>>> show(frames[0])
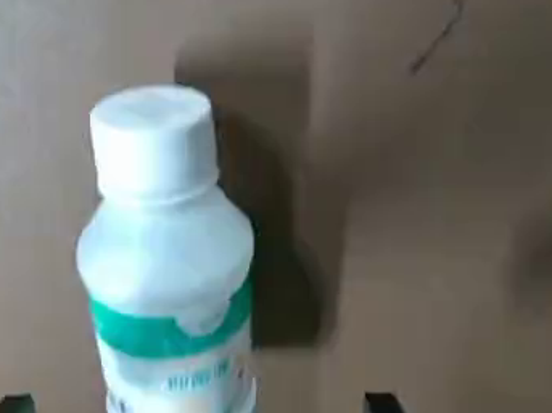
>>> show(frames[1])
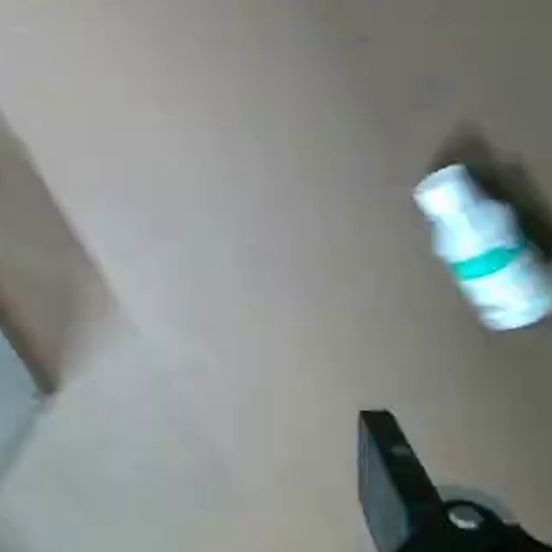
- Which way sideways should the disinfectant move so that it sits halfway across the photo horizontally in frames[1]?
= left
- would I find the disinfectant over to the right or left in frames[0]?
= left
